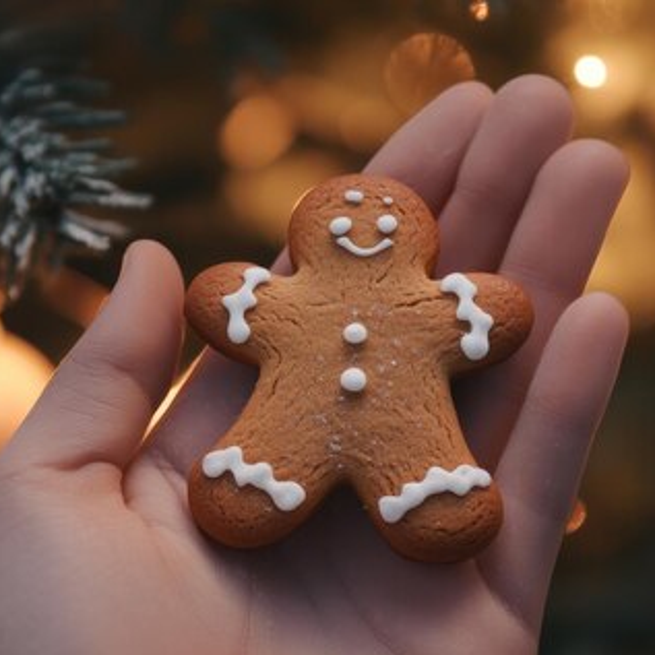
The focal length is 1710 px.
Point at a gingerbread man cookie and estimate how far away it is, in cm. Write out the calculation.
Position in the image: (356, 379)
Opposite edges: (368, 176), (381, 532)
Size in pixels = √((381 - 368)² + (532 - 176)²) = 356 px
Physical size ≈ 8.3 cm
Depth = focal length × physical size / size in pixels = 1710 × 8.3 / 356 = 39.9 cm
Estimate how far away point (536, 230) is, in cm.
42.1
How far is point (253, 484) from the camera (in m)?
0.387
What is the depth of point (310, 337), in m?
0.404
